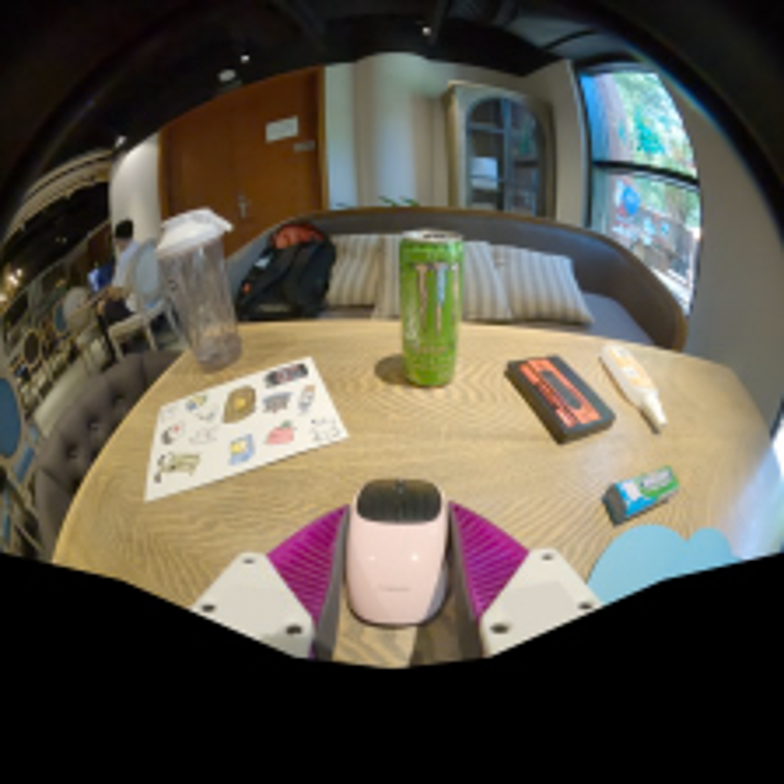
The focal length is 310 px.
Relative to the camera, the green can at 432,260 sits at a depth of 23.8 centimetres.
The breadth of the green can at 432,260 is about 5.4 centimetres.
